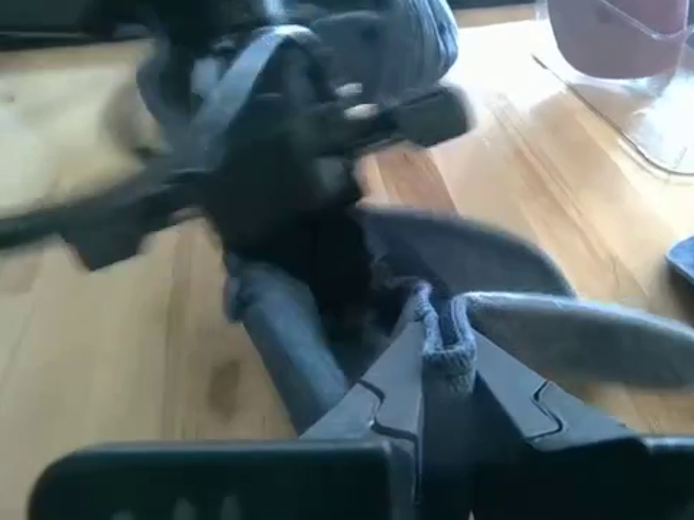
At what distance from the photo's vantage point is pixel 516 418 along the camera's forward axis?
62mm

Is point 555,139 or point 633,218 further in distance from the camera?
point 555,139

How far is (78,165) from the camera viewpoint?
1.255 feet

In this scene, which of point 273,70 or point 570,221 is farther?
point 570,221

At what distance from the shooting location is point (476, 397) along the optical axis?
76 mm

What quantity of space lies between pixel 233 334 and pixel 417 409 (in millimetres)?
209

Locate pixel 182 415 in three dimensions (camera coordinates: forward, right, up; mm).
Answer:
(233, -78, -75)

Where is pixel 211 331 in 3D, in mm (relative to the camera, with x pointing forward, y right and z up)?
(265, -73, -39)

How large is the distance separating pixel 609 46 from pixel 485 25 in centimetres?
17.0

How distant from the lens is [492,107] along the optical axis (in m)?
0.40

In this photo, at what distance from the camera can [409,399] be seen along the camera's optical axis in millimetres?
68

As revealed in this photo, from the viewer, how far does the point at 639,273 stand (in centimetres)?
25.9

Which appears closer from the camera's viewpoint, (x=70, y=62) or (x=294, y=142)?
(x=294, y=142)

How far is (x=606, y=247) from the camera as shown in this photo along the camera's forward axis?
0.28 m

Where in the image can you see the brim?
(586, 343)

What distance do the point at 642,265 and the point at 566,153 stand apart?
0.12 meters

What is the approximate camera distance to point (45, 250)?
1.050ft

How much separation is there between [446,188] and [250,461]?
0.31m
